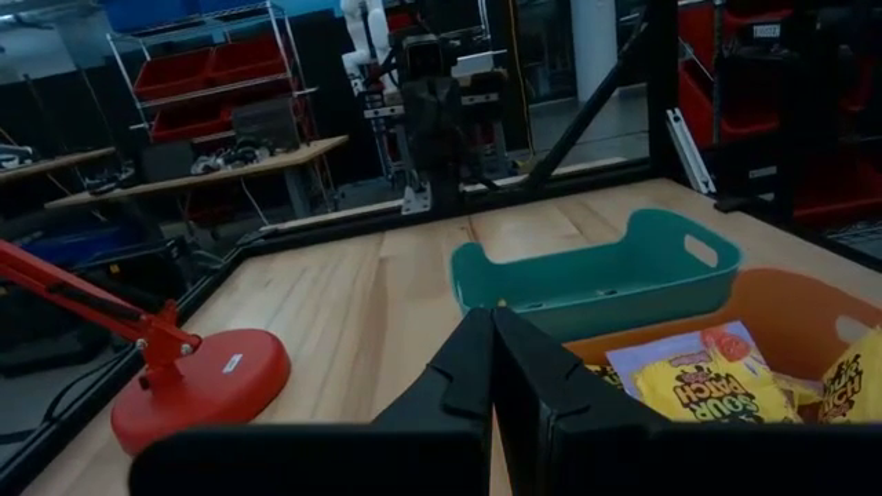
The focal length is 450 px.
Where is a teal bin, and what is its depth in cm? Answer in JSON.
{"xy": [641, 295], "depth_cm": 29.1}
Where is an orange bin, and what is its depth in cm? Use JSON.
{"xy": [804, 318], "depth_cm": 26.8}
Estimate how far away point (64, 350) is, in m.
2.36
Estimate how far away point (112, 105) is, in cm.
345.7
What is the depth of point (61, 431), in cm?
38.7
